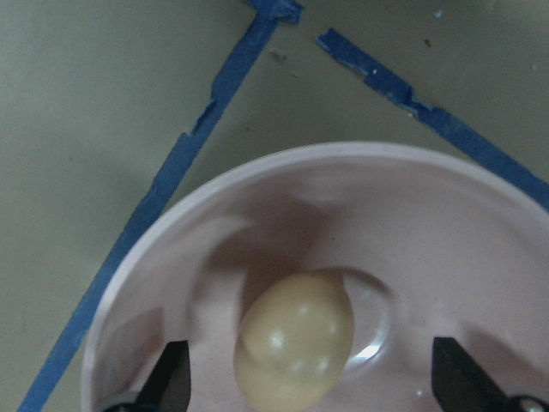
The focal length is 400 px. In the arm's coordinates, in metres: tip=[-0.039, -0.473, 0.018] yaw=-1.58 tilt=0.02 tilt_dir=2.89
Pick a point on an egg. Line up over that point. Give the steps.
Egg: pixel (292, 348)
Going straight down, the gripper lands at: (307, 350)
Gap right in the picture ≈ -0.007 m
Gap up in the picture ≈ 0.009 m
Picture right, in the arm's axes = (cos(yaw), sin(yaw)) = (cos(-1.58), sin(-1.58)) = (-0.009, -1.000)
Picture up, in the arm's axes = (-sin(yaw), cos(yaw)) = (1.000, -0.009)
Move = gap right × picture right + gap up × picture up = -0.007 × (-0.009, -1.000) + 0.009 × (1.000, -0.009) = (0.009, 0.007) m
Target = tip + move = (-0.039, -0.473) + (0.009, 0.007) = (-0.030, -0.466) m
Distance to move = √(0.009² + 0.007²) = 0.011 m
Lined up to begin with (within 0.02 m)? 0.011 < 0.02, so yes
